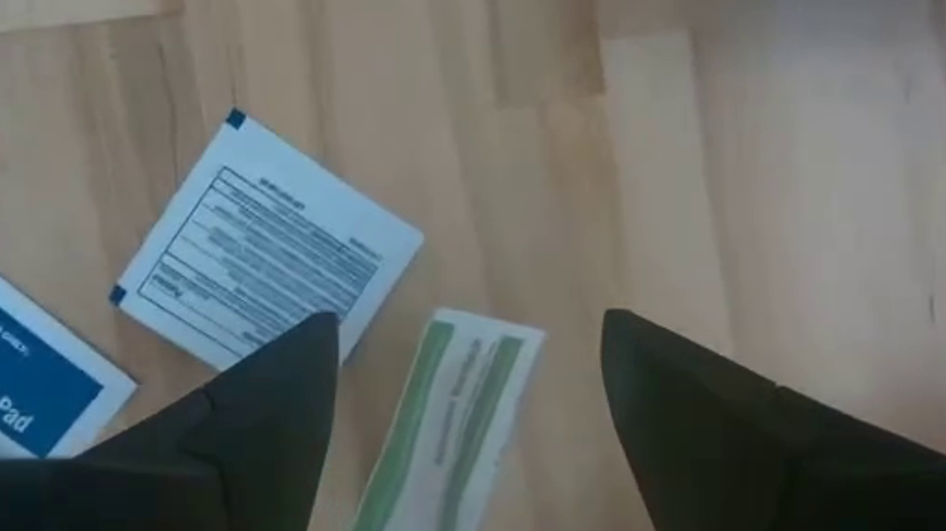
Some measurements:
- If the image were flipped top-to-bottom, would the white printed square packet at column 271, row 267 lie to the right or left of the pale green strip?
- left
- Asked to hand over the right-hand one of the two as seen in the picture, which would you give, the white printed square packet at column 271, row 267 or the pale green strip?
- the pale green strip
